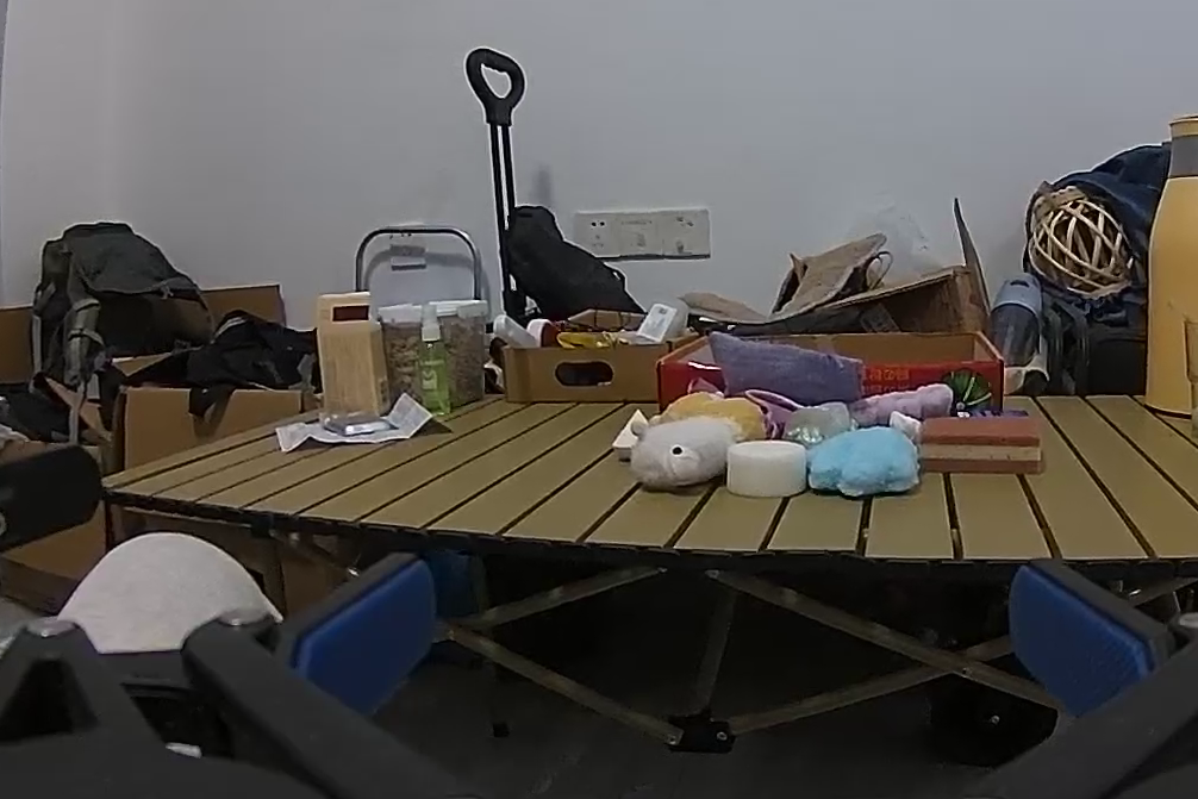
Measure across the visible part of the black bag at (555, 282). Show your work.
Real span ≈ 12.4 cm
Edges: (536, 305), (585, 250)
Apparent span = √((585 − 536)² + (305 − 250)²) = 74 px
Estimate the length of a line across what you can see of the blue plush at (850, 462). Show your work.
Real span ≈ 8.1 cm
Edges: (809, 462), (918, 462)
Apparent span = 918 − 809 = 109 px
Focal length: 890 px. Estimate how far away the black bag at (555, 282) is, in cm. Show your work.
Depth = focal length × real span ÷ apparent span = 890 × 12.4 ÷ 74 = 149.1 cm
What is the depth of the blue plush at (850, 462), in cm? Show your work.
Depth = focal length × real span ÷ apparent span = 890 × 8.1 ÷ 109 = 66.1 cm
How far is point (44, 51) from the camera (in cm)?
159.2
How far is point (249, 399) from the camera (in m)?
1.133
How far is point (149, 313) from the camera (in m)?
1.601
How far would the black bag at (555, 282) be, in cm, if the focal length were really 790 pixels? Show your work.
Depth = focal length × real span ÷ apparent span = 790 × 12.4 ÷ 74 = 132.4 cm
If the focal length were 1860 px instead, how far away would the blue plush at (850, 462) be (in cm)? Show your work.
Depth = focal length × real span ÷ apparent span = 1860 × 8.1 ÷ 109 = 138.2 cm
